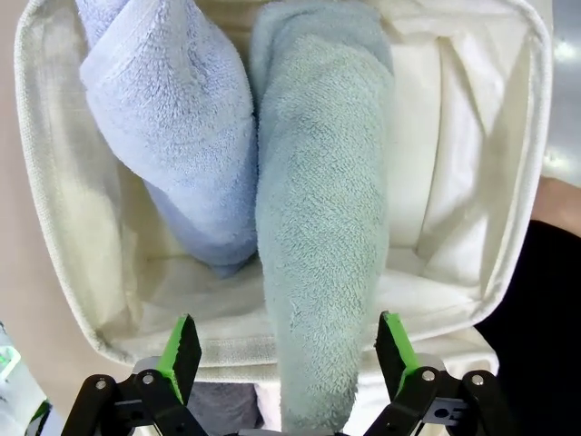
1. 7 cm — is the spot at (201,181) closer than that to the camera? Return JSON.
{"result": false}
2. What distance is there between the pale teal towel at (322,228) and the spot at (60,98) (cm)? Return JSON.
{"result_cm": 14.3}
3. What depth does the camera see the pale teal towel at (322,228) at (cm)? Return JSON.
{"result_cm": 12.9}
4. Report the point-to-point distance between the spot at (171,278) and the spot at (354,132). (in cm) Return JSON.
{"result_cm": 19.6}
